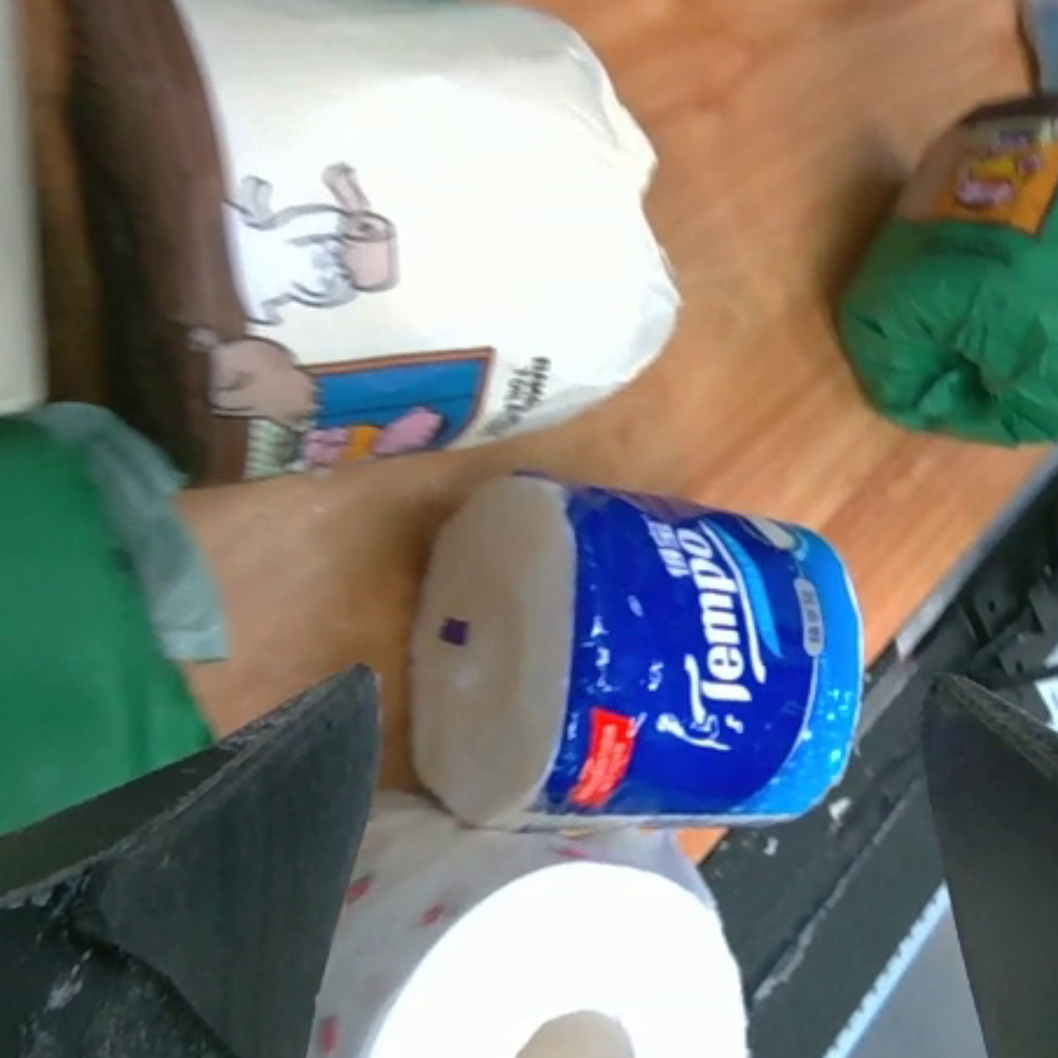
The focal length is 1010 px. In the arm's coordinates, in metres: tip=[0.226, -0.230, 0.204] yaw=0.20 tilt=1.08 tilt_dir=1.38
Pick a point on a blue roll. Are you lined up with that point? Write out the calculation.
Blue roll: at (636, 631)
Spot straight below the gripper: (394, 665)
Gap right in the picture ~ 0.066 m
Gap up in the picture ~ 0.008 m
Picture right, in the arm's axes = (cos(yaw), sin(yaw)) = (cos(0.20), sin(0.20)) = (0.980, 0.199)
Picture up, in the arm's axes = (-sin(yaw), cos(yaw)) = (-0.199, 0.980)
Move = gap right * picture right + gap up * picture up = 0.066 * (0.980, 0.199) + 0.008 * (-0.199, 0.980) = (0.063, 0.021) m
New position = tip + move = (0.226, -0.230) + (0.063, 0.021) = (0.289, -0.209) m
Distance to move = sqrt(0.063**2 + 0.021**2) = 0.066 m
Lined up (within 0.02 m)? 0.066 >= 0.02, so no
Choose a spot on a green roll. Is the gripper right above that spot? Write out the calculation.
Green roll: at (993, 297)
Spot straight below the gripper: (394, 665)
Gap right in the picture ~ 0.244 m
Gap up in the picture ~ 0.140 m
Picture right, in the arm's axes = (cos(yaw), sin(yaw)) = (cos(0.20), sin(0.20)) = (0.980, 0.199)
Picture up, in the arm's axes = (-sin(yaw), cos(yaw)) = (-0.199, 0.980)
Move = gap right * picture right + gap up * picture up = 0.244 * (0.980, 0.199) + 0.140 * (-0.199, 0.980) = (0.211, 0.186) m
New position = tip + move = (0.226, -0.230) + (0.211, 0.186) = (0.437, -0.044) m
Distance to move = sqrt(0.211**2 + 0.186**2) = 0.281 m
Lined up (within 0.02 m)? 0.281 >= 0.02, so no
